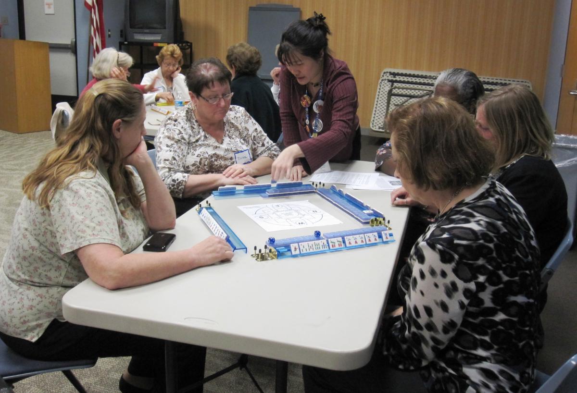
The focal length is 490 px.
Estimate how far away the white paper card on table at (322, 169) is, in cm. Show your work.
Edge pixels: (313, 174), (328, 161)
Physical size across the line of sight ≈ 9.7 cm
Apparent size = √((328 - 313)² + (174 - 161)²) = 20 px
Distance from the camera = focal length × physical size / apparent size = 490 × 9.7 / 20 = 237.7 cm
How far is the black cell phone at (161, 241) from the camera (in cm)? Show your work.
Edge pixels: (143, 250), (175, 235)
Physical size across the line of sight ≈ 10.1 cm
Apparent size = √((175 - 143)² + (250 - 235)²) = 35 px
Distance from the camera = focal length × physical size / apparent size = 490 × 10.1 / 35 = 141.4 cm
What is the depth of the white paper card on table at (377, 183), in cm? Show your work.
Edge pixels: (346, 185), (400, 187)
Physical size across the line of sight ≈ 23.5 cm
Apparent size = √((400 - 346)² + (187 - 185)²) = 54 px
Distance from the camera = focal length × physical size / apparent size = 490 × 23.5 / 54 = 213.2 cm
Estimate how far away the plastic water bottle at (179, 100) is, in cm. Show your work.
Edge pixels: (176, 92), (176, 109)
Physical size across the line of sight ≈ 14.0 cm
Apparent size = 109 - 92 = 17 px
Distance from the camera = focal length × physical size / apparent size = 490 × 14.0 / 17 = 403.5 cm
